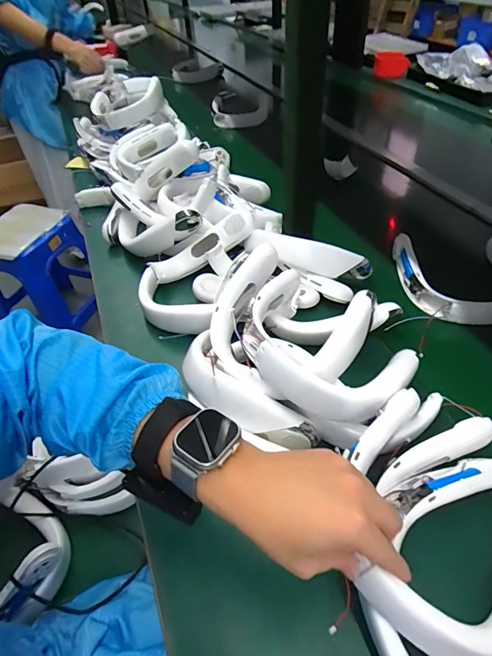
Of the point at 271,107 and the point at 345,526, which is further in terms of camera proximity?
the point at 271,107

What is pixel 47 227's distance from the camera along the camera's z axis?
1.478 m

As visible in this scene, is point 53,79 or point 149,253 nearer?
point 149,253

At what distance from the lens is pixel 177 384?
348mm

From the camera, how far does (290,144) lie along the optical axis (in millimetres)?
581

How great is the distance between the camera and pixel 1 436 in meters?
0.299

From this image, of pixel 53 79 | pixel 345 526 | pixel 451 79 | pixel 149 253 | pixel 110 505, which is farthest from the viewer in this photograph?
pixel 53 79

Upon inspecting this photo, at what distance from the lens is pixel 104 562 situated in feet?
2.022

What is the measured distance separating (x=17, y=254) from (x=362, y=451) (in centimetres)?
140.0

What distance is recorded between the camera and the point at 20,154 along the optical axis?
2268 millimetres

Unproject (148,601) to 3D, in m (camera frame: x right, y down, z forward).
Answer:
(-0.124, 0.348, 0.501)

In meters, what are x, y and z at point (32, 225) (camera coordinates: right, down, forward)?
(-0.813, -0.391, 1.490)

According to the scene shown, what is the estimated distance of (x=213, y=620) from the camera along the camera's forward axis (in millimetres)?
363

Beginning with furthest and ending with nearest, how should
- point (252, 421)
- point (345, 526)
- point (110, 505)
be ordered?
point (110, 505), point (252, 421), point (345, 526)

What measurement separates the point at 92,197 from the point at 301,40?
64.1 centimetres

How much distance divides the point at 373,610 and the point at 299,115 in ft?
1.893

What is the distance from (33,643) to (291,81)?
28.45 inches

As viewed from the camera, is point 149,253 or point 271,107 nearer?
point 149,253

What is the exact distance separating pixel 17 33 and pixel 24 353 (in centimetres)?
186.9

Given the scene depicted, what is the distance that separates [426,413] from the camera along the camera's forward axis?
0.459 meters

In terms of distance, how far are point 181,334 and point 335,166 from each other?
616 mm

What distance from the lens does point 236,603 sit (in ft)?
1.221

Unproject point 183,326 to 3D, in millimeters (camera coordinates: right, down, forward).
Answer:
(-96, -2, 606)
